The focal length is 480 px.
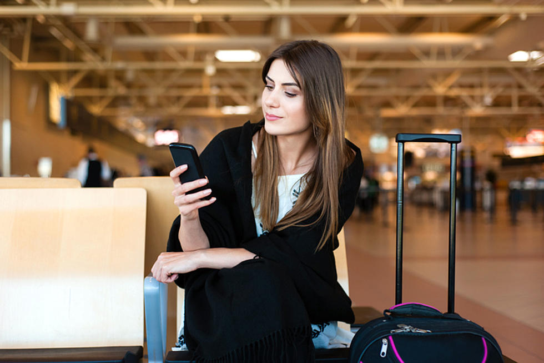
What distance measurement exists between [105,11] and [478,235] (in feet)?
22.9

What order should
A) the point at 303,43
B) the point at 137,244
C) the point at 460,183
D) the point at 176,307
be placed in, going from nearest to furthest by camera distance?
1. the point at 303,43
2. the point at 137,244
3. the point at 176,307
4. the point at 460,183

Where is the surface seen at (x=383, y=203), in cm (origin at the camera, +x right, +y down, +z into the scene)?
(242, 47, 1048)

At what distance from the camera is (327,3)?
385 inches

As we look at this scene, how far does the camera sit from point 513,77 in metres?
15.6

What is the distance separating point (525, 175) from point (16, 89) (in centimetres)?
1667

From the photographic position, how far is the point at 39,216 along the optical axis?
1763 millimetres

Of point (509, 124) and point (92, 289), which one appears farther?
point (509, 124)

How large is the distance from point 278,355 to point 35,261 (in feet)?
3.27

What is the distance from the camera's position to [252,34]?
1255cm

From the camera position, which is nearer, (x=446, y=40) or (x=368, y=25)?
(x=446, y=40)

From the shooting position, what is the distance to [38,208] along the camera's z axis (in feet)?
5.82

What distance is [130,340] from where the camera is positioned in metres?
1.66

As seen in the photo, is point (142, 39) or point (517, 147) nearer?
point (142, 39)

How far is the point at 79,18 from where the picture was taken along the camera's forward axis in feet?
30.2

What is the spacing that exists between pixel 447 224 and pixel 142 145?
15572mm

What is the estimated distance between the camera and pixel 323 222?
4.76 ft

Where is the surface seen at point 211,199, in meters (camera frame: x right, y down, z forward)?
(-0.16, 0.05, 1.30)

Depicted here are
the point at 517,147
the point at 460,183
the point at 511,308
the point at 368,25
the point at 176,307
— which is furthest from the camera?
the point at 517,147

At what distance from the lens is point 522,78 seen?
1435 centimetres

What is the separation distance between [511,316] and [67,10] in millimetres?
7550

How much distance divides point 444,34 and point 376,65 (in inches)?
81.4

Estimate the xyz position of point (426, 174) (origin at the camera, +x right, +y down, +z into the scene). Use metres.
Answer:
(8.04, -0.38, 25.12)
